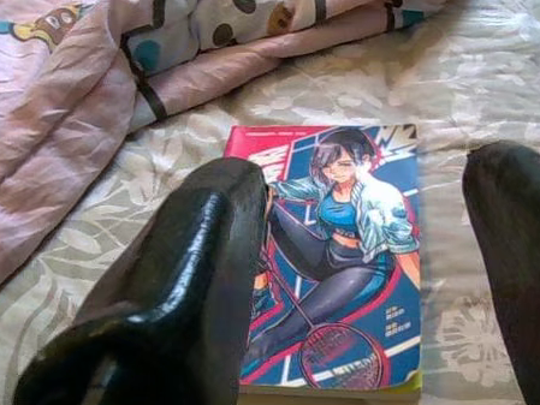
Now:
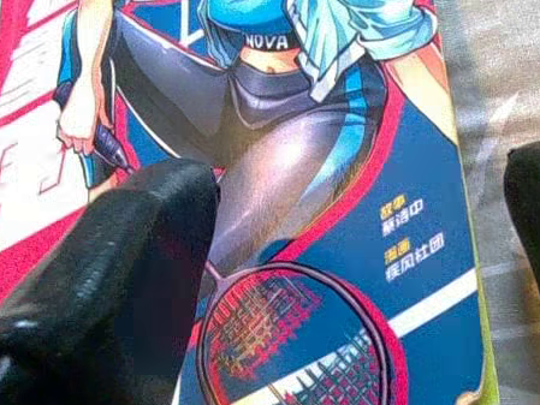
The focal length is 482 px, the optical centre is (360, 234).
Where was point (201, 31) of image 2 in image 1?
[315, 221]
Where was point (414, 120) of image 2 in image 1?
[404, 280]
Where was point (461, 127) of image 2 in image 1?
[422, 286]
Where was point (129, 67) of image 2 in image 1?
[277, 227]
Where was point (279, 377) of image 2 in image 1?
[335, 367]
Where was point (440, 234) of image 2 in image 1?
[409, 322]
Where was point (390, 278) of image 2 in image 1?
[387, 335]
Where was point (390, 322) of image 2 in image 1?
[385, 351]
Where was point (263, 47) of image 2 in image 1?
[343, 234]
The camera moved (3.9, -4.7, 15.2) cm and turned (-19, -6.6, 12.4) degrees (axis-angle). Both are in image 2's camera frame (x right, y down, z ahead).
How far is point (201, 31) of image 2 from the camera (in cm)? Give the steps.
Same point in image 1: (315, 221)
Lens distortion: small
Corrected for the turn = (315, 221) rotated by (19, 6.6, -12.4) degrees = (350, 60)
Shift in x = 350 - 201 = 149 px
Pixels from centre = 350 - 360 = -10 px
Depth = (focal length * move right - pixels from centre * move ahead) / shift = (482 * 3.9 - (-10) * 15.2) / 149 = (1879.8 - (-152)) / 149 = 2031.8 / 149 = 13.6 cm
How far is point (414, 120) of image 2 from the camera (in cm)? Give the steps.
Same point in image 1: (404, 280)
Lens distortion: small
Corrected for the turn = (404, 280) rotated by (19, 6.6, -12.4) degrees = (454, 101)
Shift in x = 454 - 414 = 40 px
Pixels from centre = 454 - 360 = 94 px
Depth = (focal length * move right - pixels from centre * move ahead) / shift = (482 * 3.9 - 94 * 15.2) / 40 = (1879.8 - 1428.8) / 40 = 451 / 40 = 11.3 cm
